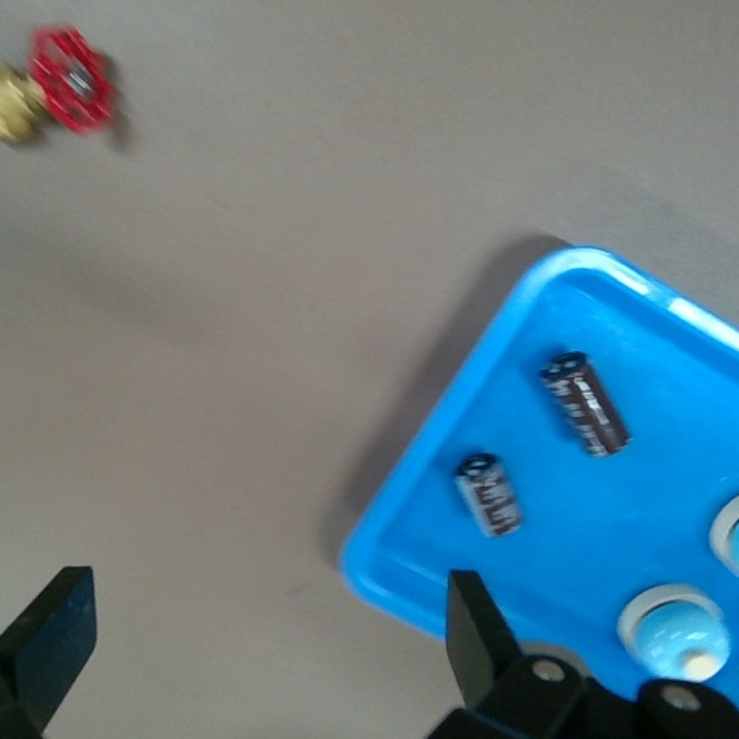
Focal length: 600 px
Does the electrolytic capacitor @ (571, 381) come before or after the image centre in a right-to-left scan?

Before

After exchanging the two side halves of this picture, would the right half contain the electrolytic capacitor?

No

